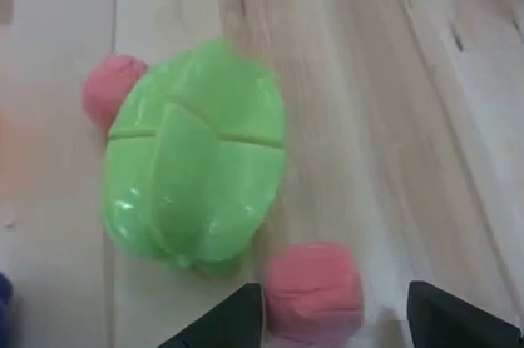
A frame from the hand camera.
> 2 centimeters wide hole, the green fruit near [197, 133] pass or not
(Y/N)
N
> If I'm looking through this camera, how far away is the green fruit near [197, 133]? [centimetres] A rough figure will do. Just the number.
10
